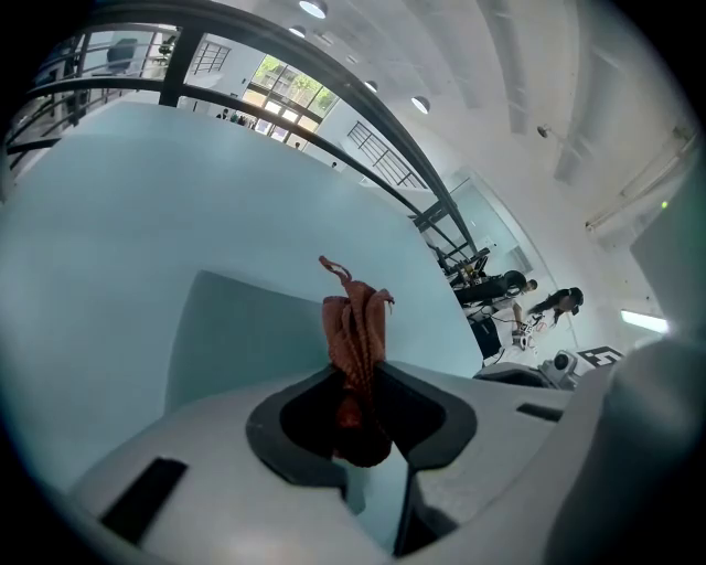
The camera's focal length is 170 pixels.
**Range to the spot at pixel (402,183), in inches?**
That's 184.8 in.

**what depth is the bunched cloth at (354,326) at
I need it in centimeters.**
Roughly 10.1 cm from the viewpoint.

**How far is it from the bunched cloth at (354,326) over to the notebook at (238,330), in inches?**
3.6 in

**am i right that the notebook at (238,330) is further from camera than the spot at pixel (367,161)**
Nope

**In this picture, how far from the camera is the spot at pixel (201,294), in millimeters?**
I'd estimate 104 mm.

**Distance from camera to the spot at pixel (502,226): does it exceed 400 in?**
Nope

